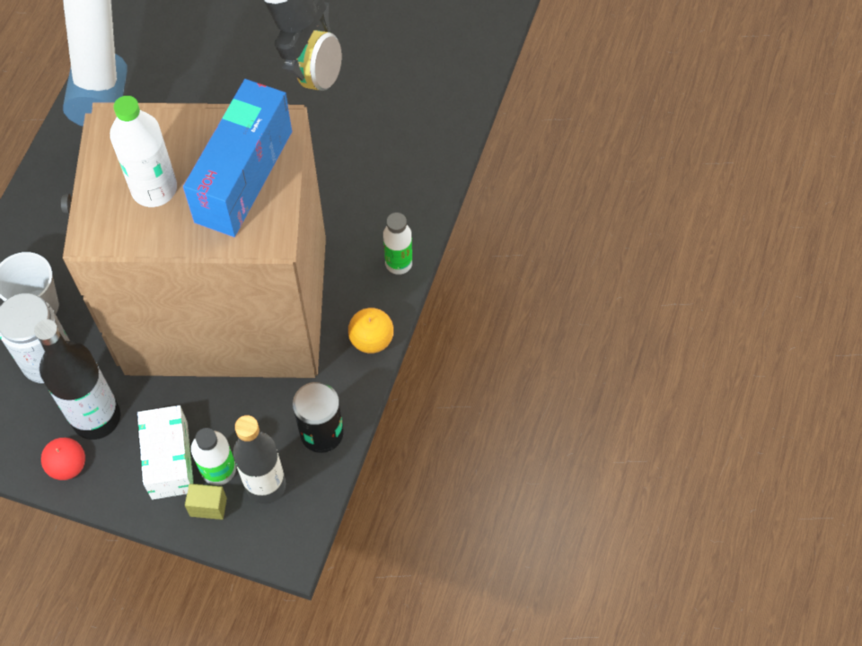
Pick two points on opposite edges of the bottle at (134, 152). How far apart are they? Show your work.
Actual size ~ 6.0 cm
Opposite edges: (118, 158), (163, 143)
Apparent size = sqrt((163 - 118)**2 + (158 - 143)**2) = 47 px
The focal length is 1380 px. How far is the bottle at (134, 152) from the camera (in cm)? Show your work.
Depth = focal length * actual size / apparent size = 1380 * 6.0 / 47 = 176.2 cm
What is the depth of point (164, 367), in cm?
211.1
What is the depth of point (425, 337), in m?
2.894
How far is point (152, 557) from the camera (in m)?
2.685
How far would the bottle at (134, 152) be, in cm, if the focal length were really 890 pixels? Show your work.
Depth = focal length * actual size / apparent size = 890 * 6.0 / 47 = 113.6 cm
